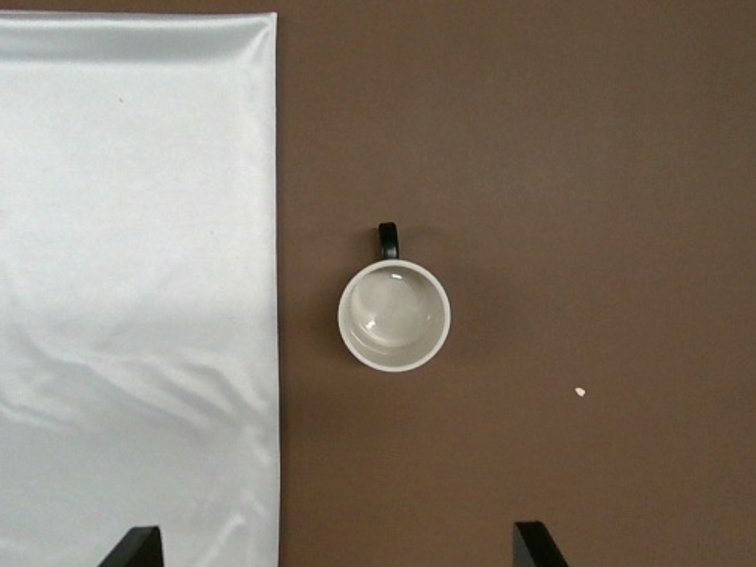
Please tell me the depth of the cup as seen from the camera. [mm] It's about 580mm away.
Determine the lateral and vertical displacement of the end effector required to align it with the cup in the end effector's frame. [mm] Move 30mm right and 20mm up to align with the cup.
